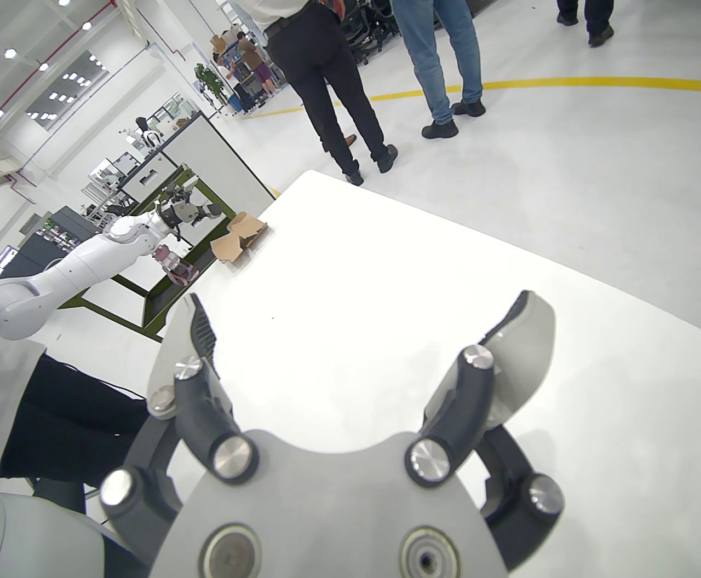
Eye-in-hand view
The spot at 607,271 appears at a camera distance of 75 centimetres.
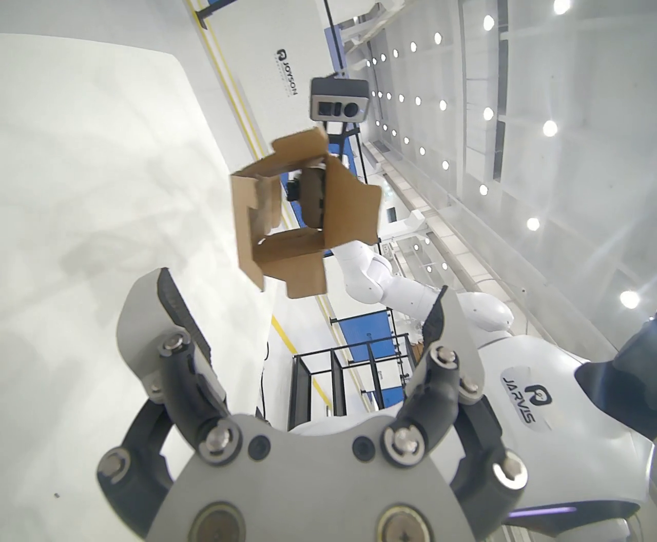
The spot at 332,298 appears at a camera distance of 399 centimetres.
